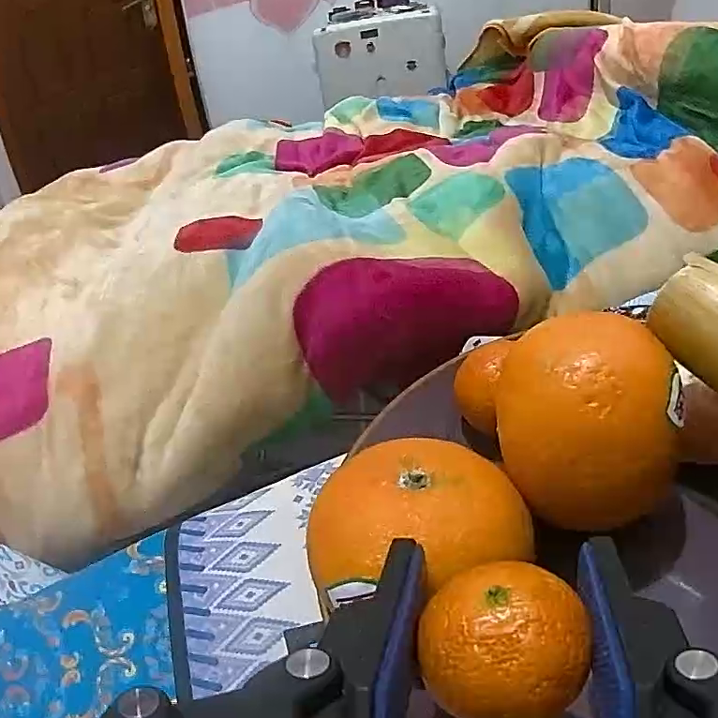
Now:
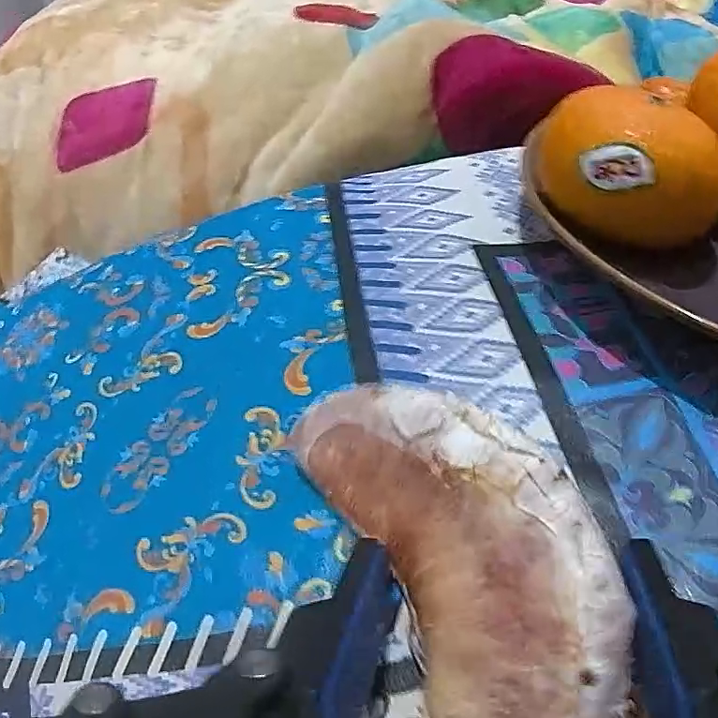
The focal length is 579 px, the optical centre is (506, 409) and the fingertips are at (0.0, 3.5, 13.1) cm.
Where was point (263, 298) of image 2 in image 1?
[116, 692]
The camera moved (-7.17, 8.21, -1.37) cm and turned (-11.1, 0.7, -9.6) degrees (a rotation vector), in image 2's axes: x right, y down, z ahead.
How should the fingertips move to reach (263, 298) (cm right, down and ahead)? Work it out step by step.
In image 1: (116, 692)
Lens distortion: too large to triangulate
Depth ~ 17.7 cm
Right of the camera ~ -8.0 cm
Down from the camera ~ -3.7 cm
From the fingertips = (right, down, depth) - fingertips = (-8.0, -3.7, 17.7) - (0.0, 3.5, 13.1) = (-8.0, -7.2, 4.6) cm
Between the fingers? no
